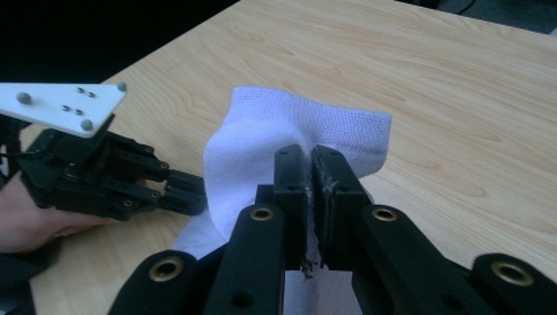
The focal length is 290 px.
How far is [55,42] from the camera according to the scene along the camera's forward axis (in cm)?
54.9

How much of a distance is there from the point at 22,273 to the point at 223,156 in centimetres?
29.1

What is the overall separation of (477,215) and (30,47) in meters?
0.748

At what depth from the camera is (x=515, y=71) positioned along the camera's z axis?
0.318m

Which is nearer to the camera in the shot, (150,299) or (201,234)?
(150,299)

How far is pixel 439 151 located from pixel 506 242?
93mm

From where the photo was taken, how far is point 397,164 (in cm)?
27.5

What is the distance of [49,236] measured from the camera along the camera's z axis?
25.8 centimetres

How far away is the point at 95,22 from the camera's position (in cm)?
55.9

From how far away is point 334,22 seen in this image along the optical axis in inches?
17.82

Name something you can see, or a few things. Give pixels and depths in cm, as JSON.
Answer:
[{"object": "fabric", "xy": [263, 138], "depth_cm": 9.7}]

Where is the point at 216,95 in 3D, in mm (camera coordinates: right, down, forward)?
(-86, -86, 398)

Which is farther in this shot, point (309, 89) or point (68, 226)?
point (309, 89)

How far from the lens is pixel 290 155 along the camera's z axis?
0.091m

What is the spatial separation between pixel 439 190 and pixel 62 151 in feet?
1.001

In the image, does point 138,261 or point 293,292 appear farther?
point 138,261

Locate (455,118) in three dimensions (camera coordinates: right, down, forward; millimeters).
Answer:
(184, -40, 294)

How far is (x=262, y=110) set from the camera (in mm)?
101
